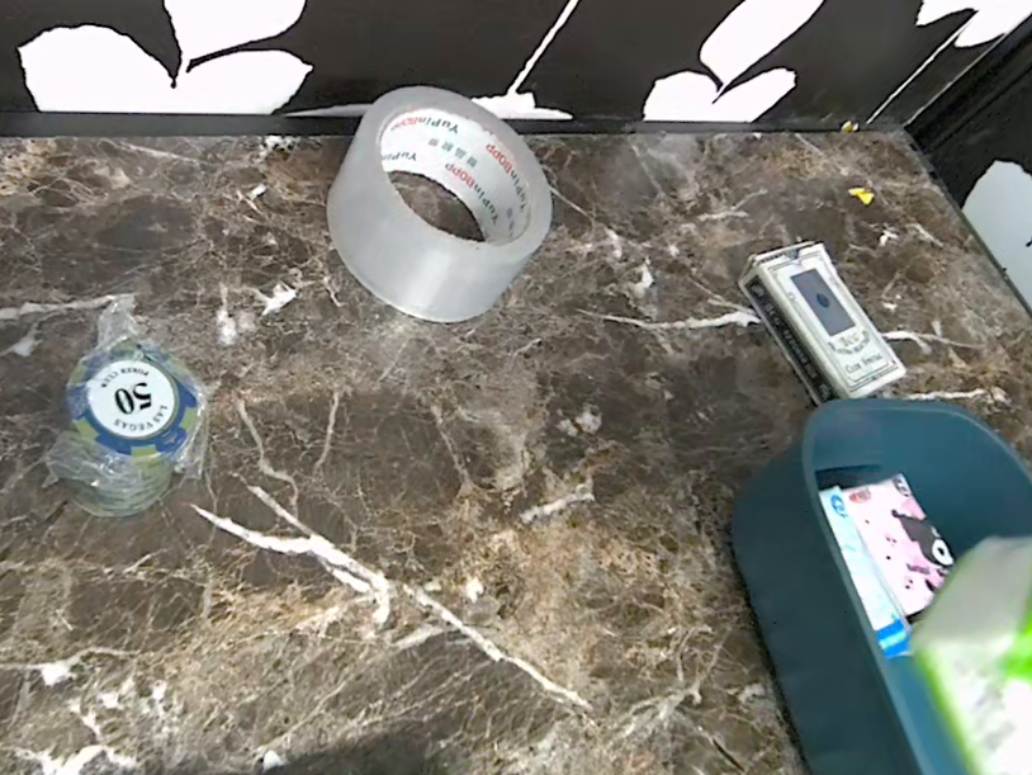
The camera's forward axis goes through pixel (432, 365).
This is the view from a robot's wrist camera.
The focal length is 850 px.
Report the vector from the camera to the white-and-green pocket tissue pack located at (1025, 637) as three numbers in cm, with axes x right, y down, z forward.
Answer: (14.2, 6.2, 19.9)
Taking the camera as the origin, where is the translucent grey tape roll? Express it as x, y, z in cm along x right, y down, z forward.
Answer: (1.1, -3.2, 38.3)
